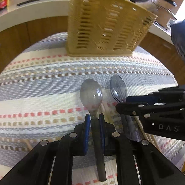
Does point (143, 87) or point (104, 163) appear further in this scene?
point (143, 87)

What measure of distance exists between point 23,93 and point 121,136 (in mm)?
157

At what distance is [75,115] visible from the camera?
0.134m

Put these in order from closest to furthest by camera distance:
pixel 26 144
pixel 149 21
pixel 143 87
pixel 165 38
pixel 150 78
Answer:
1. pixel 26 144
2. pixel 149 21
3. pixel 143 87
4. pixel 150 78
5. pixel 165 38

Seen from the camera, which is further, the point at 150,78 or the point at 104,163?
the point at 150,78

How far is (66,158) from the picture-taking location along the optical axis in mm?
51

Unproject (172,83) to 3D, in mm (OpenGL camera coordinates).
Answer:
(267, 30, -233)

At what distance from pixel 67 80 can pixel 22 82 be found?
0.290ft

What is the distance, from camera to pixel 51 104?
13.3cm

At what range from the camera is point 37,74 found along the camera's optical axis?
14.9 centimetres

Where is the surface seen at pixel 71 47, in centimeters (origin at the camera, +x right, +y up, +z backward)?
(-3.8, 8.1, -15.5)

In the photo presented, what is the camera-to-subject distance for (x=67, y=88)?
15.0 cm

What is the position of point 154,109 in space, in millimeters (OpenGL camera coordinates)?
(75, -21, -95)

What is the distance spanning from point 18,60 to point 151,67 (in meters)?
0.347

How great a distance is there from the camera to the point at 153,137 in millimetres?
134

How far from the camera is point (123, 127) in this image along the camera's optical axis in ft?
0.445

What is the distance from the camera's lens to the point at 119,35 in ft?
0.491

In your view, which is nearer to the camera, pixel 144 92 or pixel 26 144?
pixel 26 144

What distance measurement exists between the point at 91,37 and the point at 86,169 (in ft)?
0.681

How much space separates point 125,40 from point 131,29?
0.031 metres

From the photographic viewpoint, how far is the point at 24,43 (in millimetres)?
202

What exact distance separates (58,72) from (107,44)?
106mm

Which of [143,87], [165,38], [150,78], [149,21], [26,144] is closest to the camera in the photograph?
[26,144]
